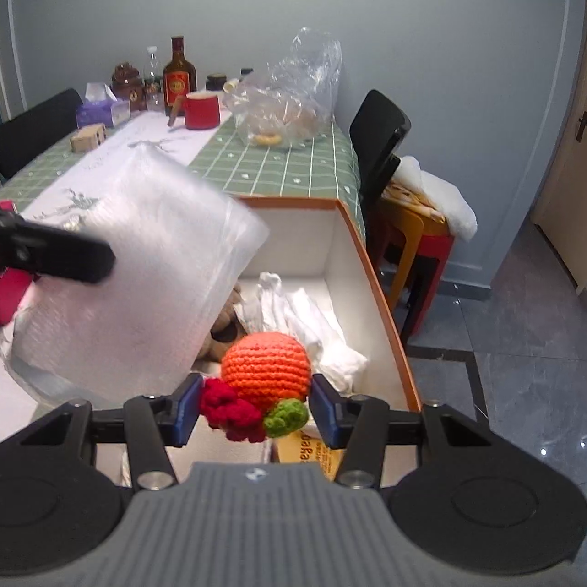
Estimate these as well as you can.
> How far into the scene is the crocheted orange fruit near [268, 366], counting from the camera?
Roughly 14 cm.
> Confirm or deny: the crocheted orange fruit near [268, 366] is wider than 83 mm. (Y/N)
N
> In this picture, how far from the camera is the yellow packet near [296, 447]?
The depth is 25 cm.
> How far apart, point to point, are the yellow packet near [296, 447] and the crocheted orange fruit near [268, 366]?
14 cm or so.
